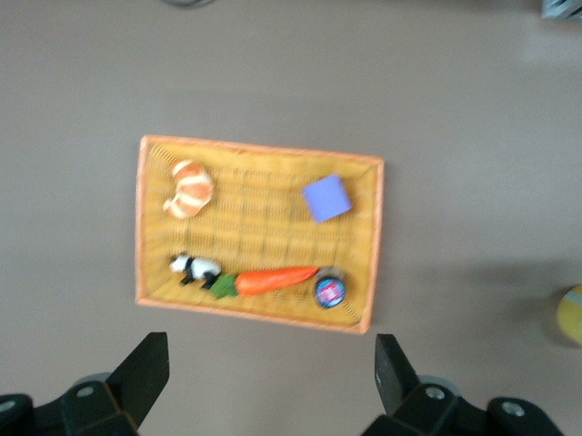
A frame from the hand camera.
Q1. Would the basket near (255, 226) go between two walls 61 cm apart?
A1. Yes.

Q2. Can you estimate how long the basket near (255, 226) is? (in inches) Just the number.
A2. 15.8

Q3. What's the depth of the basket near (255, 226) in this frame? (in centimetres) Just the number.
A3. 63.0

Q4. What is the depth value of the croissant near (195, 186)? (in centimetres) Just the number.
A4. 58.5

